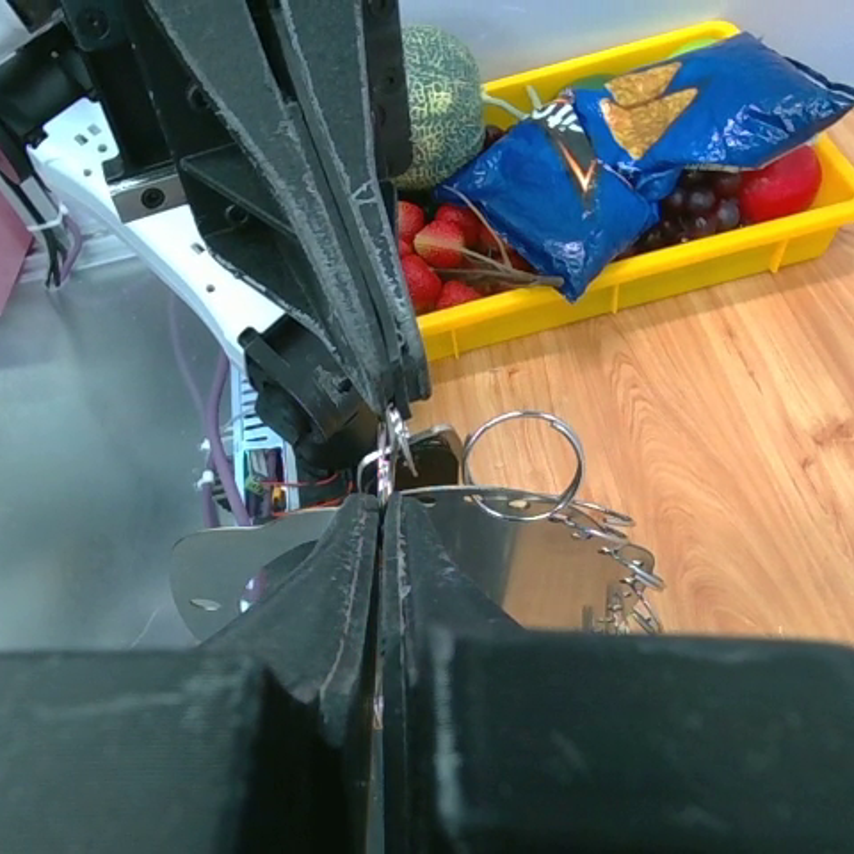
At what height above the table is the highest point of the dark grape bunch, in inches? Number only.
3.1

